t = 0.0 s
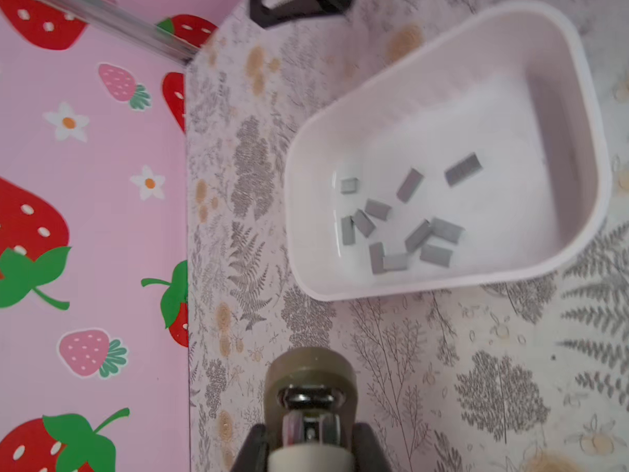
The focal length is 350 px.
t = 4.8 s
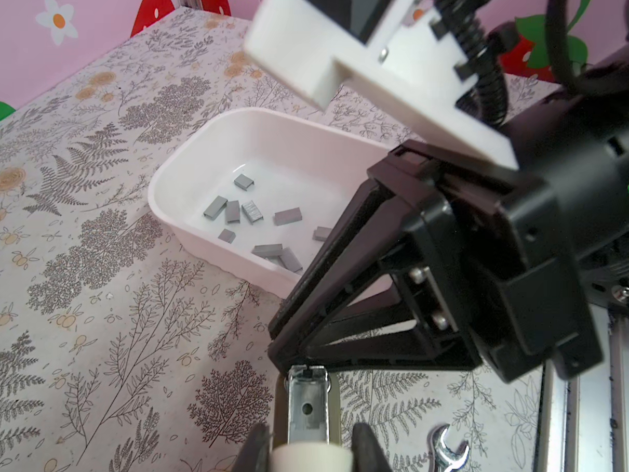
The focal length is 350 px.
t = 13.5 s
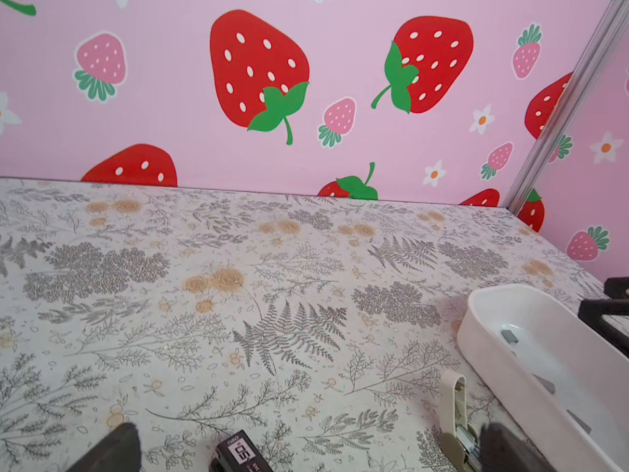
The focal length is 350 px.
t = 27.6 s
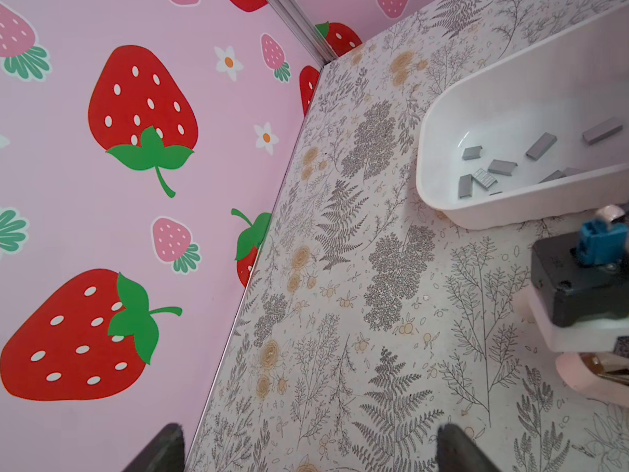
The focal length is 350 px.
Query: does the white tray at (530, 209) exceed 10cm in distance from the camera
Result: Yes.
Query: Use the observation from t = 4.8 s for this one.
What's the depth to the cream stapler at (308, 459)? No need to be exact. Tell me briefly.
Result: About 8cm from the camera.
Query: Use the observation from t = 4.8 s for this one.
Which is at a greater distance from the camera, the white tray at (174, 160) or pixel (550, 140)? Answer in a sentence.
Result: It's the white tray at (174, 160).
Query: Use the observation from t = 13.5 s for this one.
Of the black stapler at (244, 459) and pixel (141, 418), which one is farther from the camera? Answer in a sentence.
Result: Pixel (141, 418) is farther.
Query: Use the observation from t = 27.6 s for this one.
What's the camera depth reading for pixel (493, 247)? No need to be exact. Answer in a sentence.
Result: Pixel (493, 247) sits about 36cm away.
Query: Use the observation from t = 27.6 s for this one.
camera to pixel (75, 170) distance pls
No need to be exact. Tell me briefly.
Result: 49cm, roughly.
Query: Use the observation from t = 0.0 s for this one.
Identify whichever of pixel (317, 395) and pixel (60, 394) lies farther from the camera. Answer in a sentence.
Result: Pixel (60, 394) is further.
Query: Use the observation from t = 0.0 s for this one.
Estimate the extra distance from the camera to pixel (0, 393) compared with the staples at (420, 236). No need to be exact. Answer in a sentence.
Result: The gap is 15cm.
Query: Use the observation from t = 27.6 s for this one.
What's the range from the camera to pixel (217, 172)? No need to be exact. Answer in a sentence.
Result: I'd say 65cm.
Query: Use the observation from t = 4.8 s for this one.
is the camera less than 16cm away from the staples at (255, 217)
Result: No.
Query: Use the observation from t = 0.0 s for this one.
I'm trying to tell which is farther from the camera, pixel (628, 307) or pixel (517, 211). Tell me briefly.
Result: Farther: pixel (517, 211)
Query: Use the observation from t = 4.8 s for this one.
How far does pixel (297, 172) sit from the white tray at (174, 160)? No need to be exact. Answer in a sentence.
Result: The distance is about 13cm.
